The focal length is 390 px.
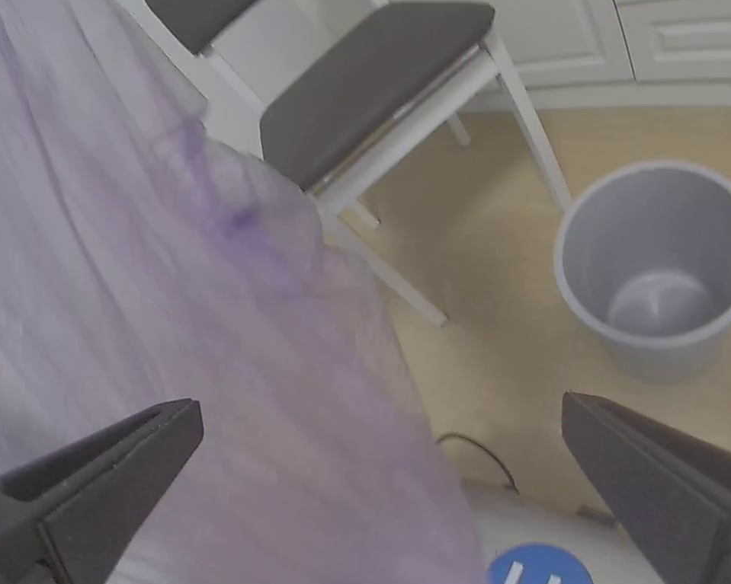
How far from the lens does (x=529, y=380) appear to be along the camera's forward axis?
2.040ft

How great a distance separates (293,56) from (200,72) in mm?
328

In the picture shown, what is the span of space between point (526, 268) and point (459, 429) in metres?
0.314

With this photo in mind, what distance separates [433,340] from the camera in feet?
2.533

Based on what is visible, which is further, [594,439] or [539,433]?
[539,433]

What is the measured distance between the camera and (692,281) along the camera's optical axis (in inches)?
19.28

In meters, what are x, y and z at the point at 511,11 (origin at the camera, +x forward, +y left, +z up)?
(0.628, -0.298, 0.549)

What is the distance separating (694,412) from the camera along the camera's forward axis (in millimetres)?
444

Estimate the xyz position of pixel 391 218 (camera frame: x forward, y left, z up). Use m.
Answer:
(1.014, -0.068, 0.189)

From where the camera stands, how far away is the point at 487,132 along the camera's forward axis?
0.938 meters

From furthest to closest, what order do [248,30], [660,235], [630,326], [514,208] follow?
[248,30]
[514,208]
[630,326]
[660,235]

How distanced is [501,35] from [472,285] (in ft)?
1.767

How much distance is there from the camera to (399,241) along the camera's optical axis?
3.145 ft

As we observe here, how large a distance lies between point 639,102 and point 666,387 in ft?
1.936

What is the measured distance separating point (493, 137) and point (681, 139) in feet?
1.475

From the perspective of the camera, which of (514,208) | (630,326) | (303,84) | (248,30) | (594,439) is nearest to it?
(594,439)

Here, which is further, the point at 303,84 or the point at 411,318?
the point at 411,318

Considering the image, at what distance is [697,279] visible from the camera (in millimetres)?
478

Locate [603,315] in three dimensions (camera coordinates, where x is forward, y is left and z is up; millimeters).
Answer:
(556, -363, -48)

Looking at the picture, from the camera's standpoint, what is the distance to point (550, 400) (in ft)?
1.925

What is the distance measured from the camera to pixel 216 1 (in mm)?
564

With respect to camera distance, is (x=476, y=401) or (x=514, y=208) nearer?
(x=476, y=401)

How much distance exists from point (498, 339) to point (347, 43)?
23.87 inches
